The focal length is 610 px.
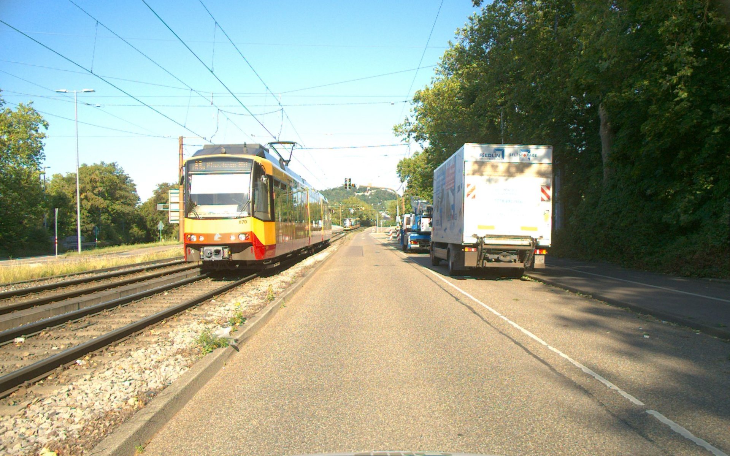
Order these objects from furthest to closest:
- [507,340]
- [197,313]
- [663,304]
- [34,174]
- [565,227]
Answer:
[34,174]
[565,227]
[663,304]
[197,313]
[507,340]

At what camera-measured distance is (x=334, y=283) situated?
16.5 m

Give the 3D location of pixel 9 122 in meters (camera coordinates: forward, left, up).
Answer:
(53.54, 31.55, 8.49)

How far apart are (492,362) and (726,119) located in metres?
13.7

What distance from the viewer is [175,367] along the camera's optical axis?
20.2ft

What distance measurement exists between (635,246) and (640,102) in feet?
14.6

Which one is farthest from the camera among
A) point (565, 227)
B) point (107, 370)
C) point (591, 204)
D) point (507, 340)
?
point (565, 227)

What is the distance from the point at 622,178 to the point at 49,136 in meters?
49.9

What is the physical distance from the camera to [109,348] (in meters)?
7.56

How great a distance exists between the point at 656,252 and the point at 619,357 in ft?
42.0

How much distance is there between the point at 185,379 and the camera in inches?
223

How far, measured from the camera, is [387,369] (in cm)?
667

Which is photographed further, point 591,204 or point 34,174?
point 34,174

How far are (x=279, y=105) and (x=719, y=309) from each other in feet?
74.4

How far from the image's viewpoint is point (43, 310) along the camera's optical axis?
1031 cm

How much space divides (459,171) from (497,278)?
333cm

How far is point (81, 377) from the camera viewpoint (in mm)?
6018

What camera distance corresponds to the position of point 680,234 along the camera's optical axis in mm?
19077

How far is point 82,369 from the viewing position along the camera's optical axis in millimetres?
6489

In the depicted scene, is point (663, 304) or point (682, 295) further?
point (682, 295)

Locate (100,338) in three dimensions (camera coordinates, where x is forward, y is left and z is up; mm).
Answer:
(8449, 3728, -1500)

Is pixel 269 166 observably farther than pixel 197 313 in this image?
Yes

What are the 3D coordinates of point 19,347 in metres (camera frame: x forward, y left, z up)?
(7.94, 4.54, -1.52)
